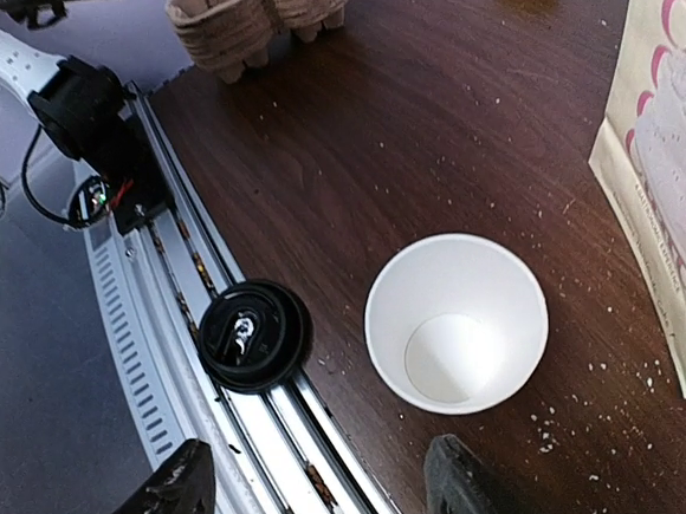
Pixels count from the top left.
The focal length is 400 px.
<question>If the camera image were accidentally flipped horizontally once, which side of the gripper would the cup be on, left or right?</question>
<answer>Left.</answer>
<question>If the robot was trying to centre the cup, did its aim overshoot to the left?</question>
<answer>Yes.</answer>
